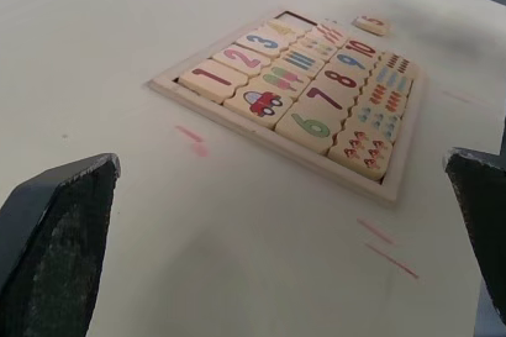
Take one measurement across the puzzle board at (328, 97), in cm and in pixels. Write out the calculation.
Actual size ≈ 13.0 cm
Edge pixels: (217, 42), (411, 139)
Size in the image = √((411 - 217)² + (139 - 42)²) = 217 px
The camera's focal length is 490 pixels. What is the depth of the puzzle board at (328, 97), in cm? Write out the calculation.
Distance from the camera = focal length · actual size / size in the image = 490 · 13.0 / 217 = 29.4 cm
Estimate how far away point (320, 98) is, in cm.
28.2
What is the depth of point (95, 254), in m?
0.087
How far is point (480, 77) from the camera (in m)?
0.426
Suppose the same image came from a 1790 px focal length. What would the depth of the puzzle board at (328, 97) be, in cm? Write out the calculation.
Distance from the camera = focal length · actual size / size in the image = 1790 · 13.0 / 217 = 107.2 cm
